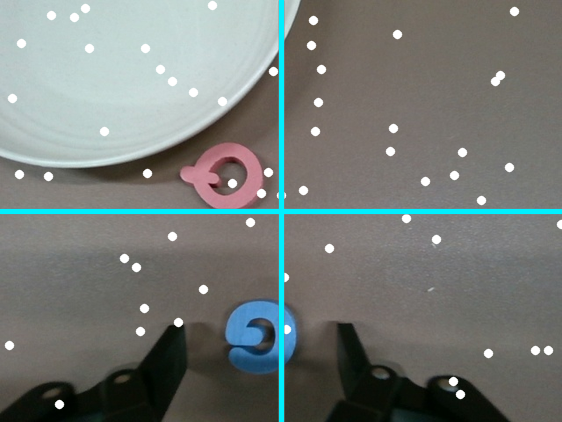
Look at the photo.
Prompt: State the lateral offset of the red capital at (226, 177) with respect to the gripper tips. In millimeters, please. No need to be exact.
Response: 17 left

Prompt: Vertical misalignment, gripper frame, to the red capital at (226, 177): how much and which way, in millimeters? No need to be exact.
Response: 76 up

